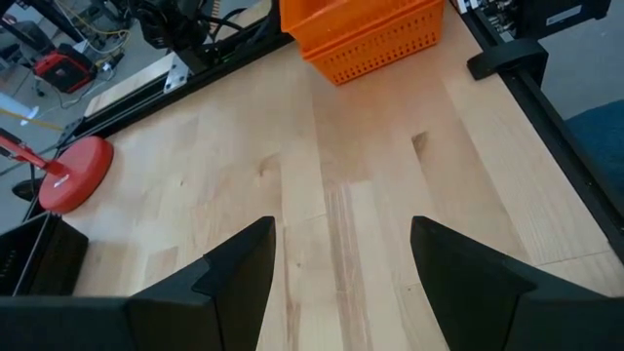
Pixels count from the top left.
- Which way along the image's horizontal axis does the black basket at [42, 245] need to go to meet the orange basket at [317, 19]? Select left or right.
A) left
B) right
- B
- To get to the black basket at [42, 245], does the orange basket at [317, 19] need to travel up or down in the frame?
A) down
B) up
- A
